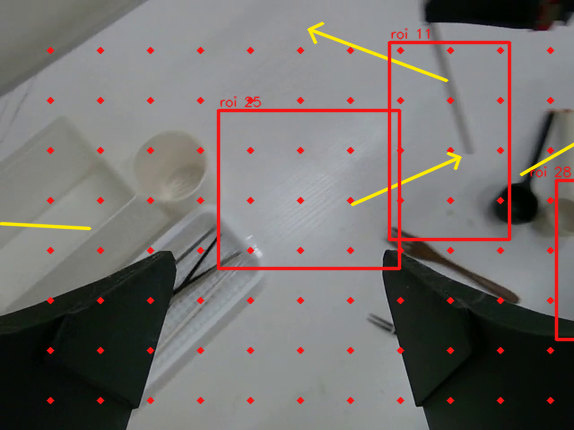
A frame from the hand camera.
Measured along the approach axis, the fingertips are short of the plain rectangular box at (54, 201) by 7.7 inches.
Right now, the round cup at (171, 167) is 12.0 inches from the gripper tips.
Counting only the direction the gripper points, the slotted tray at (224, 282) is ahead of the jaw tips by 4.5 inches.
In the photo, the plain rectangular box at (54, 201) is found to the left of the gripper.
